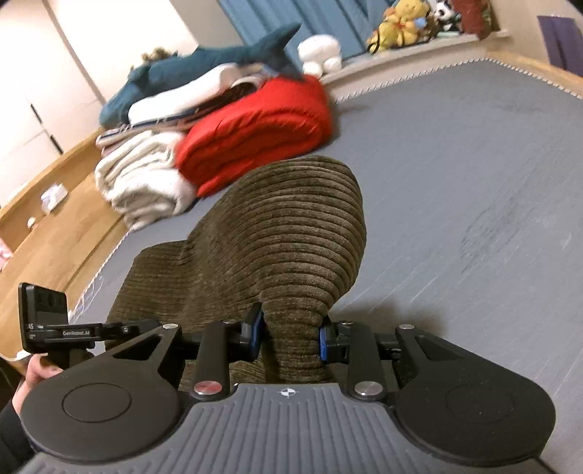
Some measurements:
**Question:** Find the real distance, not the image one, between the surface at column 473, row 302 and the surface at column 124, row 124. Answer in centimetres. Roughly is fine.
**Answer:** 145

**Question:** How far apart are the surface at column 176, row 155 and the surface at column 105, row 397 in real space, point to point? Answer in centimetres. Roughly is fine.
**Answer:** 112

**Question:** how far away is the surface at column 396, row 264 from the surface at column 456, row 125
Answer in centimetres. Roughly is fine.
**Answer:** 47

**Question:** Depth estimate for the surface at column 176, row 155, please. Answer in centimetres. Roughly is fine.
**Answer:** 100

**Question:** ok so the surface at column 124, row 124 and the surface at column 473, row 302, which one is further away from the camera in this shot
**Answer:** surface at column 124, row 124

